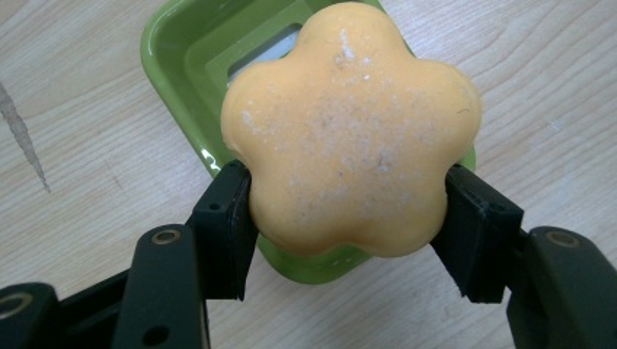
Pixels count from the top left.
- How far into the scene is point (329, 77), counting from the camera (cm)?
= 7
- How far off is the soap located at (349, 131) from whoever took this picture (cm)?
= 7
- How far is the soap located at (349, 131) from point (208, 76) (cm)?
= 10
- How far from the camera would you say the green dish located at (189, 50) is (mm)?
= 145
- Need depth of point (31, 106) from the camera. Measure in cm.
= 17
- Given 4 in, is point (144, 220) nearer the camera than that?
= no
